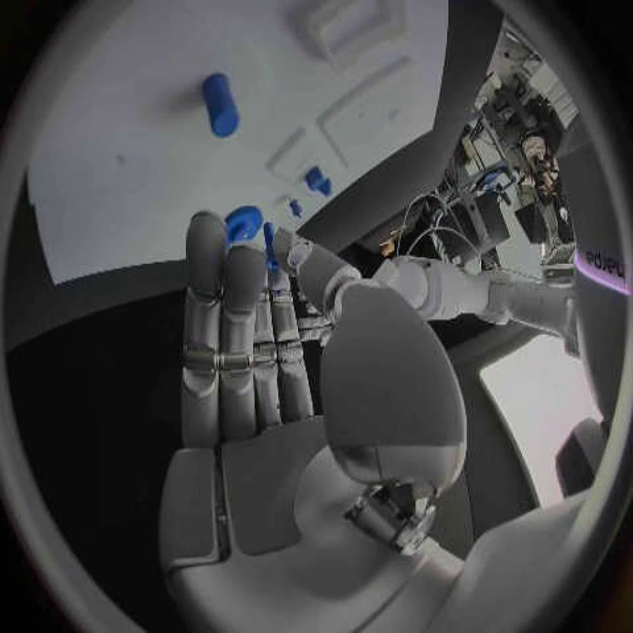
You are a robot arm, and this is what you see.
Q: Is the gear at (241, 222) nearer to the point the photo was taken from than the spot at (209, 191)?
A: Nope
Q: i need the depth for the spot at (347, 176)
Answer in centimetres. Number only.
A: 25.6
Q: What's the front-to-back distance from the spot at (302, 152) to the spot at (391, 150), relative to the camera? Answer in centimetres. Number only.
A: 6.1
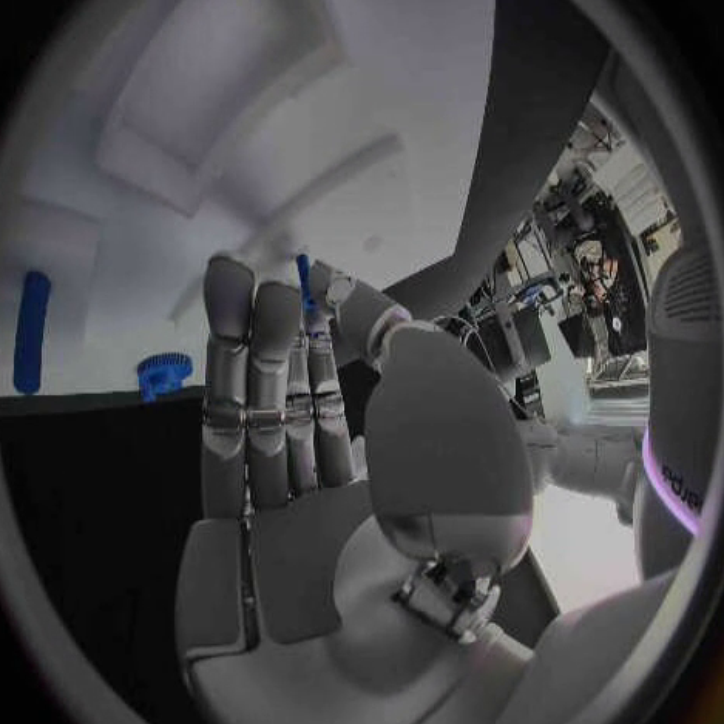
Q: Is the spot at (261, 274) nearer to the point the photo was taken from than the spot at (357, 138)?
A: Nope
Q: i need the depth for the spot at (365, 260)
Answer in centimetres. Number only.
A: 16.6
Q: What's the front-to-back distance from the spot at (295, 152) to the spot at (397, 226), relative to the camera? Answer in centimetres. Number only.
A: 7.3
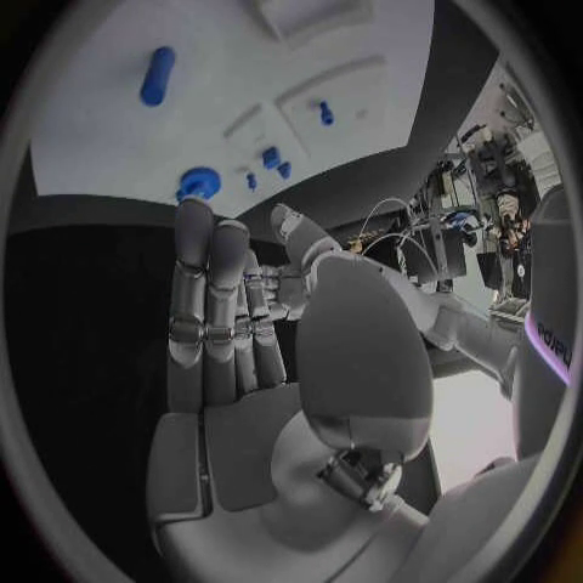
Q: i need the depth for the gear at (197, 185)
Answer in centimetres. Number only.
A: 19.6
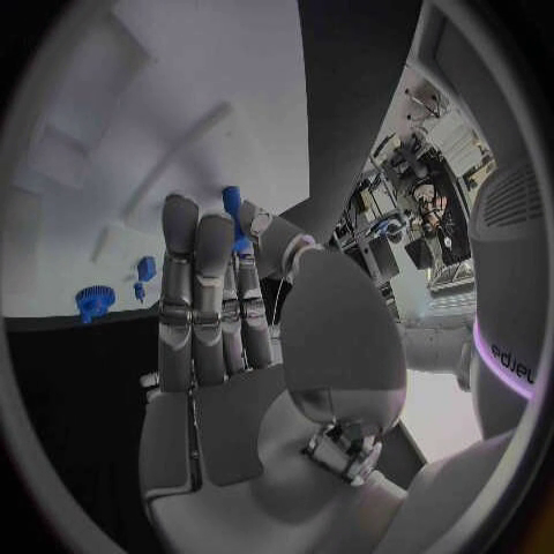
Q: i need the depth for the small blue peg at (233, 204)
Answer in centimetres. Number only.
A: 12.1
